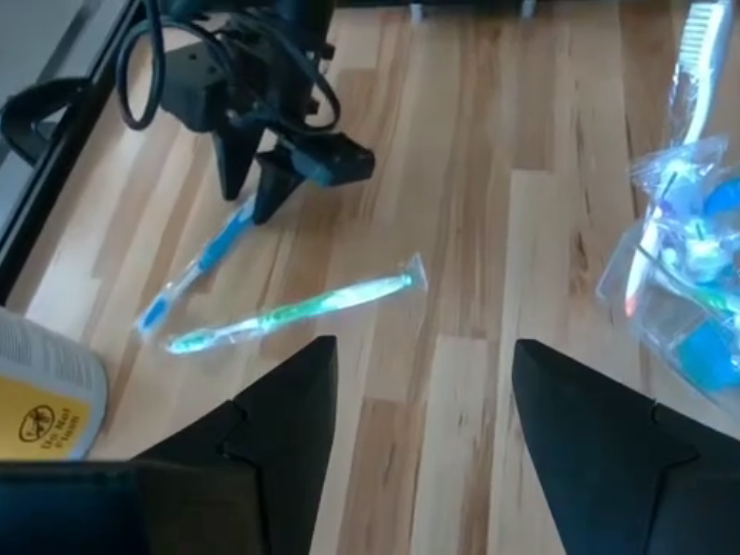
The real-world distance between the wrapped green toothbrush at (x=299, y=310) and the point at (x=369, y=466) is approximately 0.122 m.
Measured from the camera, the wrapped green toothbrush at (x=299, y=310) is 0.373 m away.
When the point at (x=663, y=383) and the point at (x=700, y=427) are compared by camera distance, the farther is the point at (x=663, y=383).
